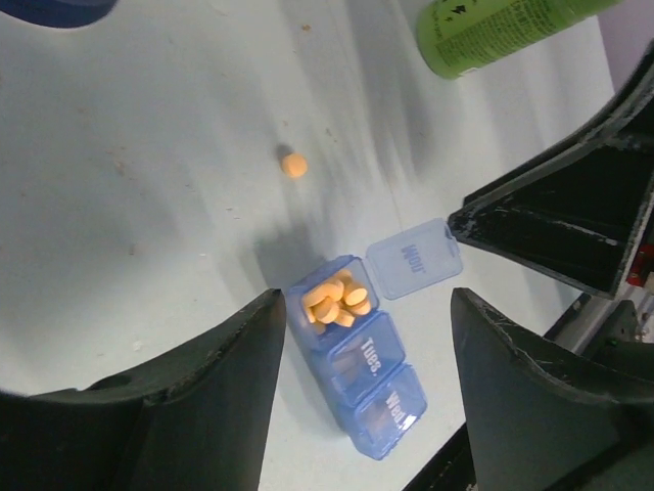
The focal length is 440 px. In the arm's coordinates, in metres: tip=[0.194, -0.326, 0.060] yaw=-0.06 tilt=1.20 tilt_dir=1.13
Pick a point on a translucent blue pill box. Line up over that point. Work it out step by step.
Translucent blue pill box: at (355, 355)
Spot straight below the gripper: (304, 305)
Error right in the image ≈ 0.026 m
Error up in the image ≈ -0.020 m
Image right, in the arm's axes = (cos(yaw), sin(yaw)) = (cos(-0.06), sin(-0.06)) = (0.998, -0.060)
Image up, in the arm's axes = (-sin(yaw), cos(yaw)) = (0.060, 0.998)
Move = error right × image right + error up × image up = 0.026 × (0.998, -0.060) + (-0.020) × (0.060, 0.998) = (0.025, -0.022) m
New position = tip + move = (0.194, -0.326) + (0.025, -0.022) = (0.219, -0.348) m
Distance to move = √(0.025² + (-0.022)²) = 0.033 m
Lined up to begin with (within 0.02 m)? 0.033 ≥ 0.02, so no
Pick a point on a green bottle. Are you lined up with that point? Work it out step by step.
Green bottle: at (472, 31)
Spot straight below the gripper: (304, 305)
Error right in the image ≈ 0.095 m
Error up in the image ≈ 0.156 m
Image right, in the arm's axes = (cos(yaw), sin(yaw)) = (cos(-0.06), sin(-0.06)) = (0.998, -0.060)
Image up, in the arm's axes = (-sin(yaw), cos(yaw)) = (0.060, 0.998)
Move = error right × image right + error up × image up = 0.095 × (0.998, -0.060) + 0.156 × (0.060, 0.998) = (0.104, 0.150) m
New position = tip + move = (0.194, -0.326) + (0.104, 0.150) = (0.298, -0.176) m
Distance to move = √(0.104² + 0.150²) = 0.183 m
Lined up (within 0.02 m)? 0.183 ≥ 0.02, so no
